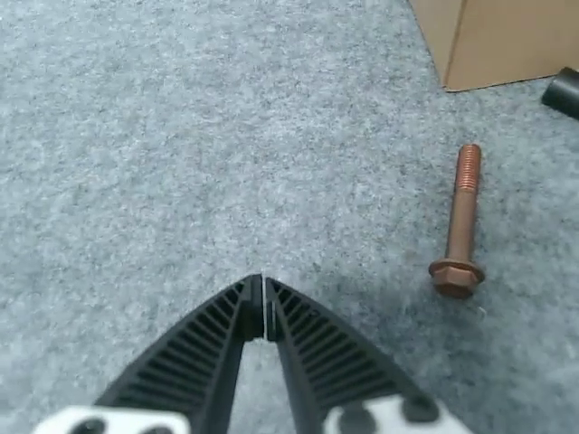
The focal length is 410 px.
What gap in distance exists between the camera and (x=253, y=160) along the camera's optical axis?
21.6 centimetres

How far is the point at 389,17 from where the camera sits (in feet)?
0.827

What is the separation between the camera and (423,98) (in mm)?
219

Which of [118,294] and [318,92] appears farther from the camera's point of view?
[318,92]

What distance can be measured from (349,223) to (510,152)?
0.085 meters

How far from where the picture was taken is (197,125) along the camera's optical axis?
0.234 meters

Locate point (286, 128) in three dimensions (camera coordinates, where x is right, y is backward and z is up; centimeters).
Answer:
(-0.1, -22.3, 4.9)

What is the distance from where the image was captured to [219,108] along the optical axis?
9.35 inches

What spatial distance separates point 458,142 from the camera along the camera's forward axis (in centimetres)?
20.3

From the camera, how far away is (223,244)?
0.196 meters

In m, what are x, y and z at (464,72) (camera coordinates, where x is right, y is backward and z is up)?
(0.089, -0.207, 0.073)

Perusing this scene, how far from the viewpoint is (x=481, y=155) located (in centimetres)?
19.7

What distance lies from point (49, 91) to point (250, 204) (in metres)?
0.170

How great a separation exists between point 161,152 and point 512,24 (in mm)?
184

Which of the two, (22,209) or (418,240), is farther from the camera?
(22,209)

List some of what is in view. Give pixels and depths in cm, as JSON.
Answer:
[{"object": "loose bolt", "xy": [461, 217], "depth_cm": 17.3}]

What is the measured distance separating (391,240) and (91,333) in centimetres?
14.2

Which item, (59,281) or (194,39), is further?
(194,39)
